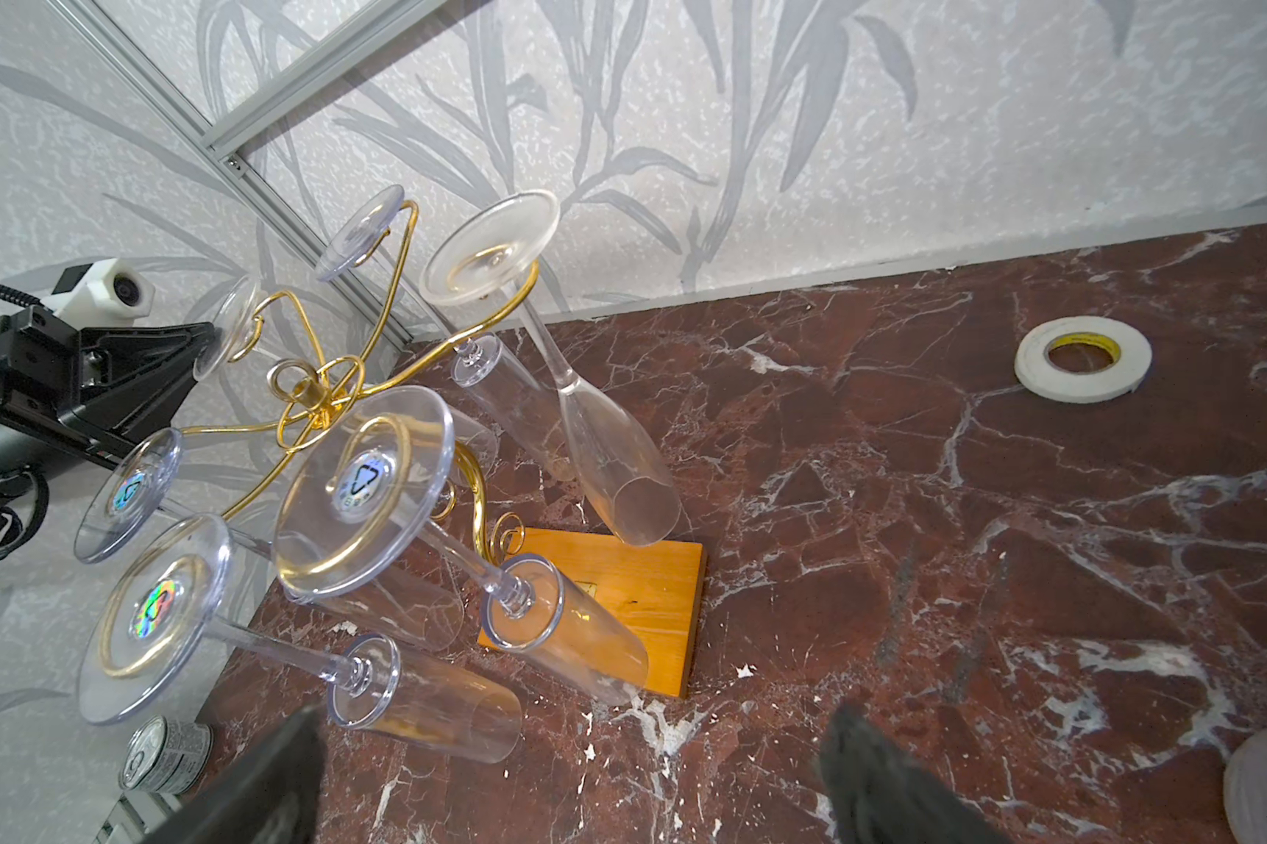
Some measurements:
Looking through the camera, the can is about 605 mm away.
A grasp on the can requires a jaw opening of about 91 mm.
